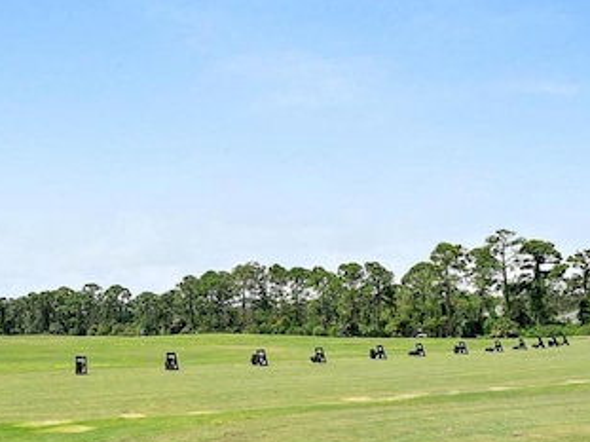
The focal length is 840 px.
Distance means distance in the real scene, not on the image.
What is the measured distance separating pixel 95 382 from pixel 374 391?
15197 mm

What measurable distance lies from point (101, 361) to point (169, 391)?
34115 mm

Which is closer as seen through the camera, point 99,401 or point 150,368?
point 99,401

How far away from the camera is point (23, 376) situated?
149 ft

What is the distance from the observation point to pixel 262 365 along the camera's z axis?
182 feet

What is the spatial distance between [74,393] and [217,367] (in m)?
22.2

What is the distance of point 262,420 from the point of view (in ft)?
75.0

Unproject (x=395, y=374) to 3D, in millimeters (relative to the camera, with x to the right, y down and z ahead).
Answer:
(4975, 7742, 42680)

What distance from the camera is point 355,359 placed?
216 ft

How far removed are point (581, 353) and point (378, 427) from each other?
159ft

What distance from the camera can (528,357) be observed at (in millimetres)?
61139

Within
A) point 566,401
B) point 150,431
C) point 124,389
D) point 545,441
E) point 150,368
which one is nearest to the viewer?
point 545,441

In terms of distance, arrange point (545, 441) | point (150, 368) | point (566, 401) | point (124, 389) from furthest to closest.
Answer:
1. point (150, 368)
2. point (124, 389)
3. point (566, 401)
4. point (545, 441)

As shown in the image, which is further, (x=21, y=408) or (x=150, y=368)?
(x=150, y=368)

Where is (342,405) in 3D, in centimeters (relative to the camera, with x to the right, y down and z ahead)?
(150, 597, 2731)

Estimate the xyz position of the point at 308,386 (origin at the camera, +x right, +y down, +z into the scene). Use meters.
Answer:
(0.53, 7.11, 36.08)

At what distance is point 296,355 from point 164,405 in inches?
1866

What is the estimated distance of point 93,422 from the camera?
78.5 feet

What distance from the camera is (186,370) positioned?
5102 centimetres

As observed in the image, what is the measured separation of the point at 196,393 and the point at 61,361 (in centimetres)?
3615

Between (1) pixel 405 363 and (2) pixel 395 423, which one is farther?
(1) pixel 405 363

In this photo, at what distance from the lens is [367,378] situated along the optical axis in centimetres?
4036

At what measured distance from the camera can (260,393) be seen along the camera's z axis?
32.4 meters
